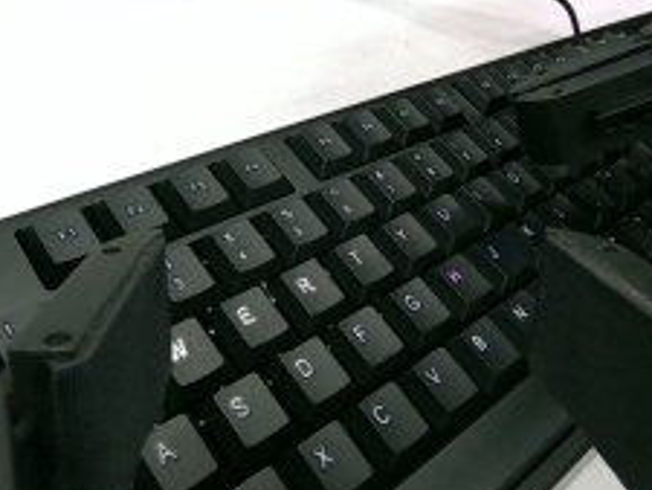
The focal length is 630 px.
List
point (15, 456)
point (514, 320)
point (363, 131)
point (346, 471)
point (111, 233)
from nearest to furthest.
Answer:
point (15, 456) → point (346, 471) → point (111, 233) → point (514, 320) → point (363, 131)

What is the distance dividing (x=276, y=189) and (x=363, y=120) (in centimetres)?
4.7

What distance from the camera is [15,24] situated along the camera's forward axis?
227 millimetres

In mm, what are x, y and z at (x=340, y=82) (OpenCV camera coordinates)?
(6, -68, 263)

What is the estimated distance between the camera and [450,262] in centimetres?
18.5

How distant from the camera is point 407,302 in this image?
0.559ft

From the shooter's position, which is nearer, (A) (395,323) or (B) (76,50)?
(A) (395,323)

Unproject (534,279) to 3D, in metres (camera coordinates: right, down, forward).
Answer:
(0.065, 0.011, 0.199)

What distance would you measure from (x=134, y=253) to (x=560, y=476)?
0.124m

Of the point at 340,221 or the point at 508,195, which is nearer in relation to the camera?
the point at 340,221

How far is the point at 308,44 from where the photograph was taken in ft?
0.897

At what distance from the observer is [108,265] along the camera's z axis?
3.42 inches

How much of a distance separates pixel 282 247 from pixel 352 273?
0.020 metres

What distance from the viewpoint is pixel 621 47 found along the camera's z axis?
7.54 inches

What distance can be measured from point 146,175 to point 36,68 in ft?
0.264

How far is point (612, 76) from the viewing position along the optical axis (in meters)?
0.178

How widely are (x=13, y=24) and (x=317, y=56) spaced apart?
0.120 meters

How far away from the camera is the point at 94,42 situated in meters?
0.234

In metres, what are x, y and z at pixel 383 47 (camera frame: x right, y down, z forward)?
(0.027, -0.091, 0.290)

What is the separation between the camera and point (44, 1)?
0.241m

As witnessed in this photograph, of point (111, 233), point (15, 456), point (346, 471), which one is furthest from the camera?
point (111, 233)

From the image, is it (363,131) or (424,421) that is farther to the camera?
(363,131)

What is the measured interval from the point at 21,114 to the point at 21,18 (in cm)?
5.5
